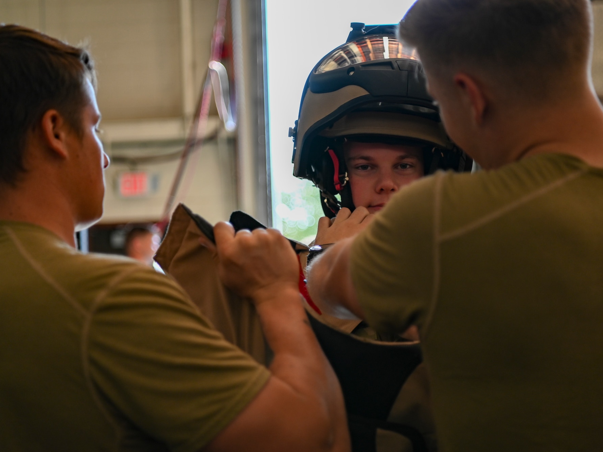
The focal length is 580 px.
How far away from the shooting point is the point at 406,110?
1.82m

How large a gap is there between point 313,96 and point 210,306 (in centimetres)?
95

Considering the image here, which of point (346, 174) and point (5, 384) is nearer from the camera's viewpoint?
point (5, 384)

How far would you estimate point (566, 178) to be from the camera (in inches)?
32.3

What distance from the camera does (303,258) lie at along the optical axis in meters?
1.57

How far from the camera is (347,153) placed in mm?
1986

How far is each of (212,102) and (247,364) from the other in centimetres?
502

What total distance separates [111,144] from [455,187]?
17.7ft

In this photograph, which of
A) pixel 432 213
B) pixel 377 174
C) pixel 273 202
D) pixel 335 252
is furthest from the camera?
pixel 273 202

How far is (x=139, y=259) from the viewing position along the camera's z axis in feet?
16.5

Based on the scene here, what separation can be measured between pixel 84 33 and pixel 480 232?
591 centimetres

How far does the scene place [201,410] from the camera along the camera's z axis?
2.87 feet

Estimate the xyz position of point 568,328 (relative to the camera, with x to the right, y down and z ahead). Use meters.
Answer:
(0.37, 0.14, 0.80)

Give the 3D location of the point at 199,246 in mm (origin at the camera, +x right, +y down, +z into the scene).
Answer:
(-221, 44, 1266)

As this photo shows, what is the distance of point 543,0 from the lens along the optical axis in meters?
0.85

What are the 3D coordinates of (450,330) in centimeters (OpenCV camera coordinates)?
(22, 15, 83)

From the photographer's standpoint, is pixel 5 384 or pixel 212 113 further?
pixel 212 113

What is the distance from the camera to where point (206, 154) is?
5.72 metres

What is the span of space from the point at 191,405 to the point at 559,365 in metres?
0.54

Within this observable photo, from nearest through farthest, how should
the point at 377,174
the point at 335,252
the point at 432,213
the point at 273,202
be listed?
the point at 432,213
the point at 335,252
the point at 377,174
the point at 273,202

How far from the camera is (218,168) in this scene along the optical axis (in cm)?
572

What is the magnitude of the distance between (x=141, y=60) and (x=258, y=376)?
216 inches

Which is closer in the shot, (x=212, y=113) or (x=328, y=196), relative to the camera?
(x=328, y=196)
